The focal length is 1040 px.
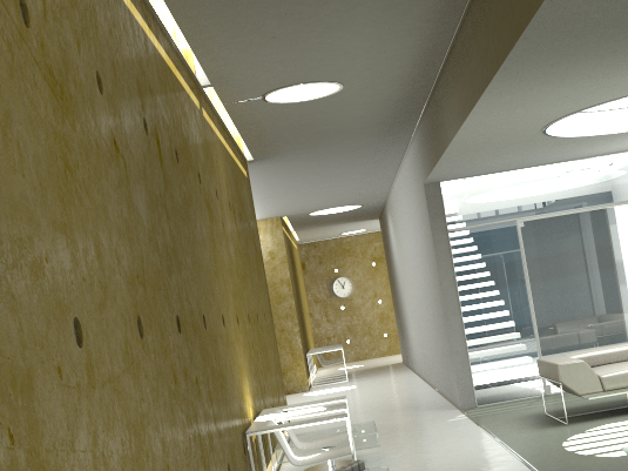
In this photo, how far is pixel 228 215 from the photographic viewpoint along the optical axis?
29.5 feet

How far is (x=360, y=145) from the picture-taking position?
12.6m

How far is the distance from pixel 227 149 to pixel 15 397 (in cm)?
759

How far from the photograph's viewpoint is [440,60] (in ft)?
28.6

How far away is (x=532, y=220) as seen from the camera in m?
12.2

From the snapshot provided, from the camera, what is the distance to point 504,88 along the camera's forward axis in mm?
7149

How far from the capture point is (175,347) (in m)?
5.02

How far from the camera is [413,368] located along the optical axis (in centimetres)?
1981

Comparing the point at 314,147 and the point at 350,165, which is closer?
the point at 314,147

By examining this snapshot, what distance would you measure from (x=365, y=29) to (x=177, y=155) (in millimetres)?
1855

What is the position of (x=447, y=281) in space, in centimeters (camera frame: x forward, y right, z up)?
(1222, 158, -54)

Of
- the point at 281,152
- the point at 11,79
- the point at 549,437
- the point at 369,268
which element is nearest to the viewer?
the point at 11,79

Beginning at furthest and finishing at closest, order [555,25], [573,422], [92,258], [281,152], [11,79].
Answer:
[281,152]
[573,422]
[555,25]
[92,258]
[11,79]

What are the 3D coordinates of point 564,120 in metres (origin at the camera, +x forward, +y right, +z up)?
(10.10, 2.43, 1.12)

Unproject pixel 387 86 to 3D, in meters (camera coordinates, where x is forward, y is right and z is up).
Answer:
(9.43, 0.67, 1.33)

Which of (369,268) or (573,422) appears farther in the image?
(369,268)

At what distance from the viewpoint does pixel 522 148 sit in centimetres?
1051

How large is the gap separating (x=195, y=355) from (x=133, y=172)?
1301mm

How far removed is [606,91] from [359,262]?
19580mm

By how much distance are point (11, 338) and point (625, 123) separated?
884 centimetres

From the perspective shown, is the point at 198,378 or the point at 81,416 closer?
the point at 81,416

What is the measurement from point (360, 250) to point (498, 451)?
18.9m

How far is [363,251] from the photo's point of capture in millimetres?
27372
